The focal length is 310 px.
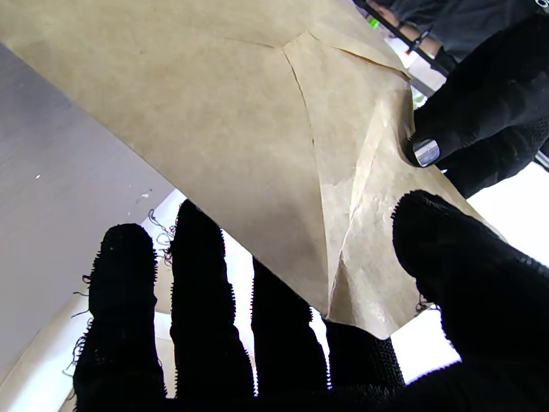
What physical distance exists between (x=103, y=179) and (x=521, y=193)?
1084 millimetres

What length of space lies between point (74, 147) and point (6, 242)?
88mm

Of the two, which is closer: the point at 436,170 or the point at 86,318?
the point at 436,170

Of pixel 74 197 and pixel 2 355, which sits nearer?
pixel 74 197

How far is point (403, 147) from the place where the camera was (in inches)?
7.09

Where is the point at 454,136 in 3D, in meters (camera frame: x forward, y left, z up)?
(0.175, -0.103, 0.040)

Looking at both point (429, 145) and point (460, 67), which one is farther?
point (460, 67)

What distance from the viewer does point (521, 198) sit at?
2.919 ft

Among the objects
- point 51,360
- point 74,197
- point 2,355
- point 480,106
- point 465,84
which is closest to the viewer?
point 480,106

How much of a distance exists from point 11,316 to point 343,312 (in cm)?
36.1

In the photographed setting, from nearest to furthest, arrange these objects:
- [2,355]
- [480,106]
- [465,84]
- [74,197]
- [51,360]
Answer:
[480,106], [465,84], [74,197], [2,355], [51,360]

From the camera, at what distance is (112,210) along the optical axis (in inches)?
14.88

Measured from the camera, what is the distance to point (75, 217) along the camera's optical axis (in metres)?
0.31

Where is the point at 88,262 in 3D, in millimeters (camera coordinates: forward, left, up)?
(416, 242, -74)

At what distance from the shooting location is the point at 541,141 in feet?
0.63

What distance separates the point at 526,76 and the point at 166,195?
49.2 cm

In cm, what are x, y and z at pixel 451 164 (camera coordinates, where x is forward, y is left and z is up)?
(20.6, -12.0, 2.8)

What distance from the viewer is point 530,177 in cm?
96.3

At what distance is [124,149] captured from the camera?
0.31 meters

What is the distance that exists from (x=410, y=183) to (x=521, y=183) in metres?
1.02

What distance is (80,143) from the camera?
0.24 m

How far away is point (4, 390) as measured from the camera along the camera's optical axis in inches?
16.07

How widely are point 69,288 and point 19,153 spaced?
279 millimetres
